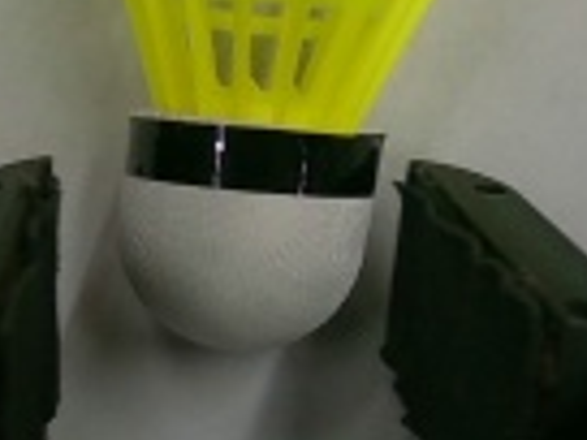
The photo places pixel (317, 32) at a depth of 85 millimeters.
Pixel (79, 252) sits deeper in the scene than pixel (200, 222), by 31 millimeters.
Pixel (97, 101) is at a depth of 118 millimeters.
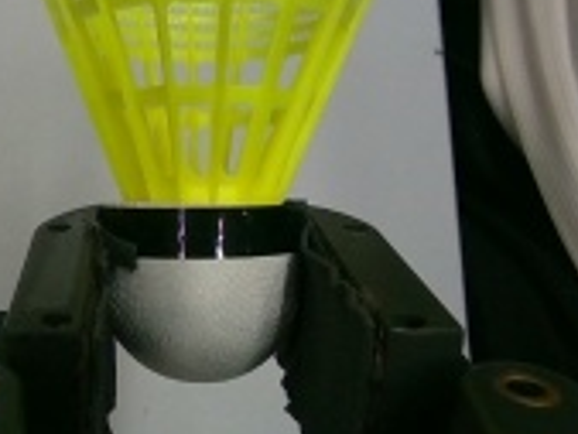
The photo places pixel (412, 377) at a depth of 79 millimeters.
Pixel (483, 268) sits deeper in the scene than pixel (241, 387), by 78 millimeters.
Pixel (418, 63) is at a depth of 269 millimeters.
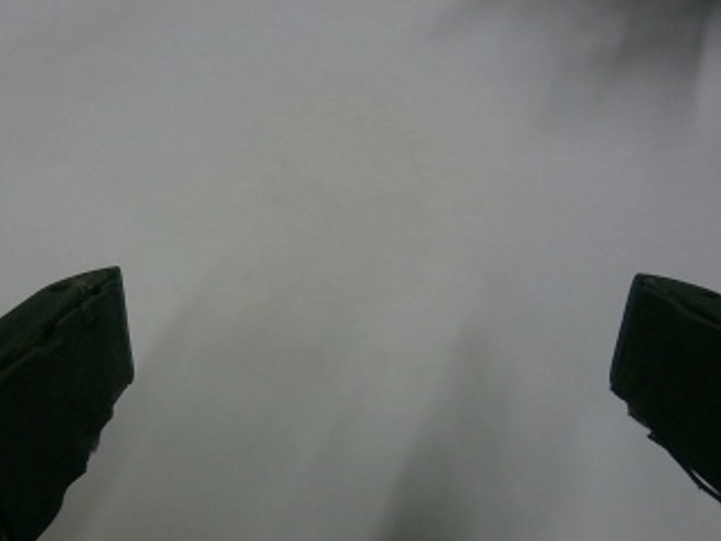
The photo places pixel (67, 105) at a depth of 237 millimeters.
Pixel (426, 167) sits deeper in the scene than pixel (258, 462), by 74 millimeters.
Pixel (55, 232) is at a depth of 192 millimeters.
